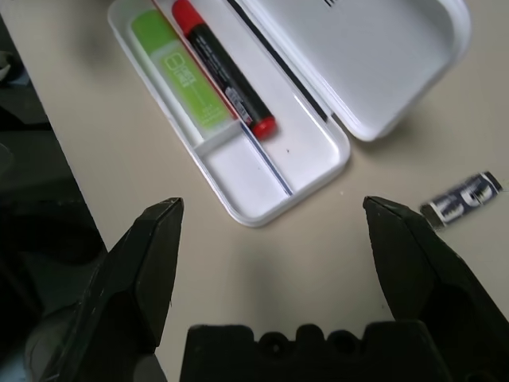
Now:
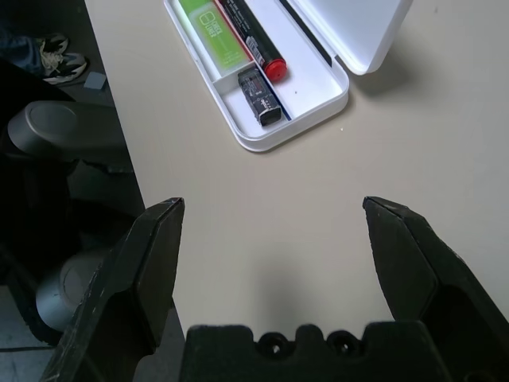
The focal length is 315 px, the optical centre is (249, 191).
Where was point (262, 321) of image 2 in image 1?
out of view
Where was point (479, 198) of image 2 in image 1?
[489, 269]
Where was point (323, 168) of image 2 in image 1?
[329, 243]
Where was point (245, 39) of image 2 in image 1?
[224, 89]
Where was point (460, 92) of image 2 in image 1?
[460, 148]
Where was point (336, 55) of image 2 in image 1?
[333, 113]
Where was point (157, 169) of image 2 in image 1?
hidden
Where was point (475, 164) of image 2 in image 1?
[482, 230]
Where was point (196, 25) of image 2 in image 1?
[162, 69]
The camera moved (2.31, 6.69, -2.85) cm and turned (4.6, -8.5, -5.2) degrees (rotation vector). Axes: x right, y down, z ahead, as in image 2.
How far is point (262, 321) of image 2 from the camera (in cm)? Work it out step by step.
Match in image 1: out of view, so can't triangulate
Depth by eye ≈ 18.0 cm
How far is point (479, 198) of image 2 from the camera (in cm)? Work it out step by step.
Match in image 1: (489, 269)
Lens distortion: small
Corrected for the turn = (489, 269) rotated by (-4.6, 8.5, 5.2) degrees = (571, 337)
Disparity in y = 337 - 198 = 139 px
Pixels from centre = 337 - 191 = 146 px
Depth = (focal length × move down - pixels from centre × move ahead) / disparity = (315 × 6.69 - 146 × (-2.85)) / 139 = (2107.35 - (-416.1)) / 139 = 2523.45 / 139 = 18.2 cm
